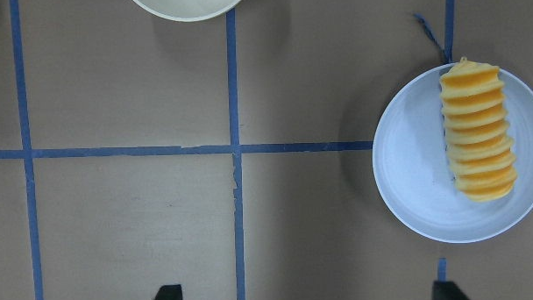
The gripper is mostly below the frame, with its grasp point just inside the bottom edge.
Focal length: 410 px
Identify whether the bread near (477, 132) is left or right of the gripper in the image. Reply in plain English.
The bread near (477, 132) is positioned to the gripper's right.

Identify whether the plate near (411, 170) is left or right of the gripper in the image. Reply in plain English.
The plate near (411, 170) is positioned to the gripper's right.

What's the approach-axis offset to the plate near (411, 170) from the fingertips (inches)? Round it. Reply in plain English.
Moving straight along its axis, the tool tip reaches the level of the plate near (411, 170) after 12 in.

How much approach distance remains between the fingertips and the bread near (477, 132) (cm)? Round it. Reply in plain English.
Moving straight along its axis, the tool tip reaches the level of the bread near (477, 132) after 26 cm.

